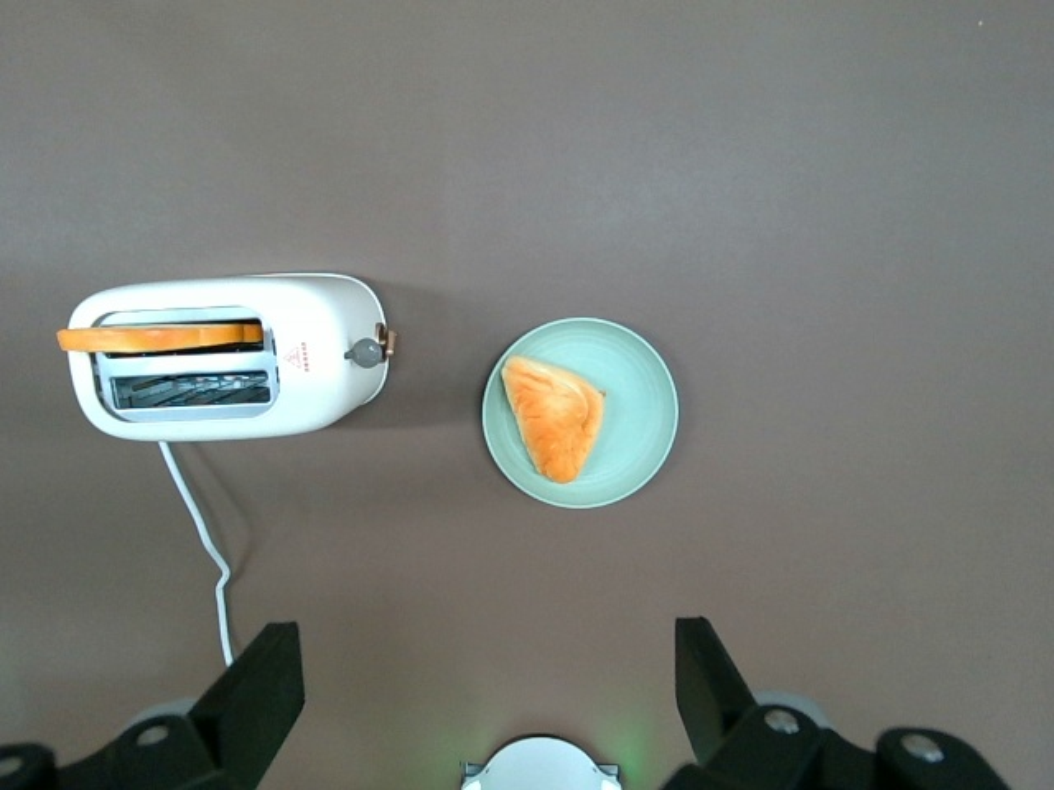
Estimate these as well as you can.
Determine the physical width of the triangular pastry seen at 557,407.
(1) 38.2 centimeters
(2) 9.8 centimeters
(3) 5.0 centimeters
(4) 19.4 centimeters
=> (2)
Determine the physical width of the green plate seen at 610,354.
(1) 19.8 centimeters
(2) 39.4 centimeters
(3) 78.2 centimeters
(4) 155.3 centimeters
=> (1)
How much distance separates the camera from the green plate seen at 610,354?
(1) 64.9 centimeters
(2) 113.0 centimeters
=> (1)
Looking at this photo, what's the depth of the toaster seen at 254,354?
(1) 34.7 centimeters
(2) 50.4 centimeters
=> (2)
